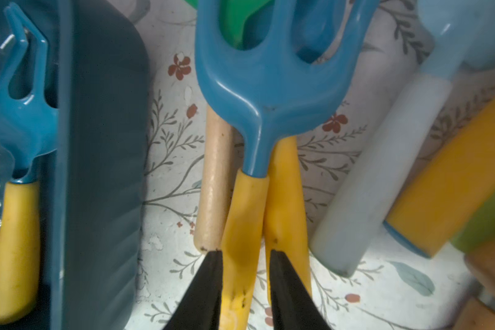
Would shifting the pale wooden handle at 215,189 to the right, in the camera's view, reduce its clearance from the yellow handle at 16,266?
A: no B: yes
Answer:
A: no
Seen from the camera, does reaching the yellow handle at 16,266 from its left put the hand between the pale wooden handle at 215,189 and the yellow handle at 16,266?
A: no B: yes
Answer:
A: no
